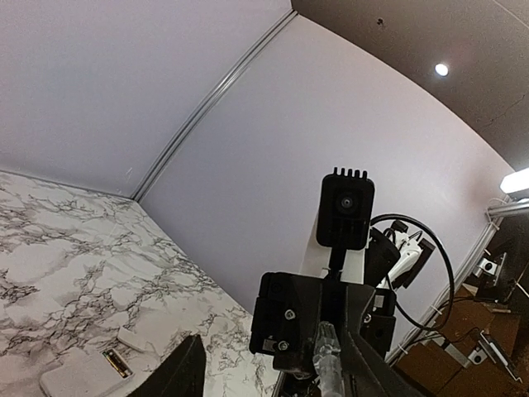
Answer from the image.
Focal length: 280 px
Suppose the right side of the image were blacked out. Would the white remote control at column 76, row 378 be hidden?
no
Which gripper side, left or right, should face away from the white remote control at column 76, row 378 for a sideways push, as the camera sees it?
right
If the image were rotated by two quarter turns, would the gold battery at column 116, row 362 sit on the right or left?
right
